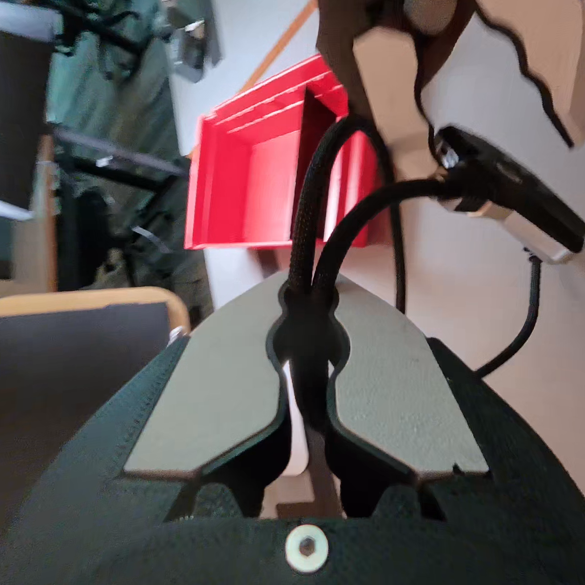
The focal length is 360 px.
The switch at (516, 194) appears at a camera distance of 15.9cm.
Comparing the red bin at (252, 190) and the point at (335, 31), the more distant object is the red bin at (252, 190).
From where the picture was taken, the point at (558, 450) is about 30.3cm away.
